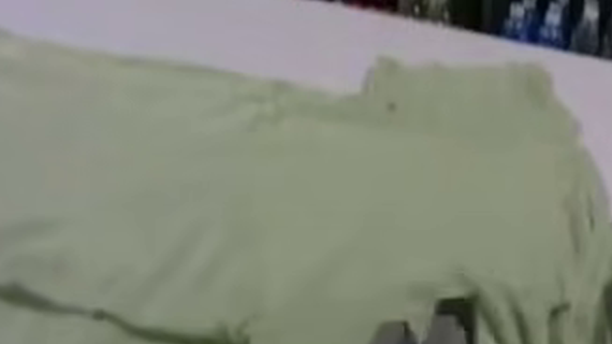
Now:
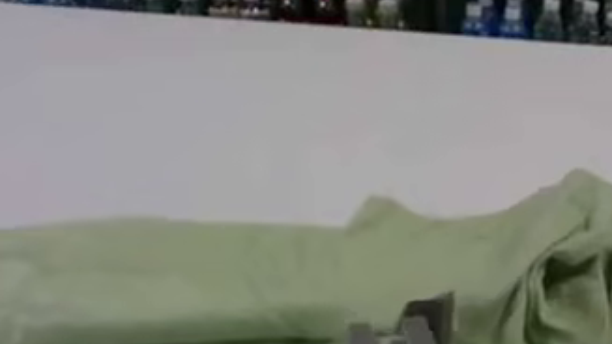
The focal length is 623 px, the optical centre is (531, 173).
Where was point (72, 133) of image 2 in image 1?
[177, 83]
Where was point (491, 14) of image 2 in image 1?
[532, 16]
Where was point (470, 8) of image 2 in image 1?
[514, 8]
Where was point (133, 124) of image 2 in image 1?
[227, 82]
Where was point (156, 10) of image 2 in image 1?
out of view
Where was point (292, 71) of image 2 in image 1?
[360, 54]
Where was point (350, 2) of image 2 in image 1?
out of view
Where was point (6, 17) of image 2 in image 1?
out of view
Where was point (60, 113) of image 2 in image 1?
[167, 64]
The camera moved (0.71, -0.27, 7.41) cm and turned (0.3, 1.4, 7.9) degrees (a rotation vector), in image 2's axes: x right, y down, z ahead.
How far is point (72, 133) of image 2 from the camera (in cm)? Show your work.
In image 1: (177, 83)
Lens distortion: small
Without the rotation = (177, 83) rotated by (-0.3, -1.4, -7.9) degrees = (148, 136)
Parallax in x = 148 - 72 = 76 px
Pixels from centre = 148 - 531 = -383 px
Depth = (focal length × move right - pixels from centre × move ahead) / parallax = (623 × 0.71 - (-383) × 7.41) / 76 = (442.33 - (-2838.03)) / 76 = 3280.36 / 76 = 43.2 cm
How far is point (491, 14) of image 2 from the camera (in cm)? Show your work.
In image 1: (532, 16)
Lens distortion: small
Without the rotation = (532, 16) rotated by (-0.3, -1.4, -7.9) degrees = (495, 22)
Parallax in y = 22 - 14 = 8 px, too small to triangulate
Estimated depth ≈ 135.3 cm
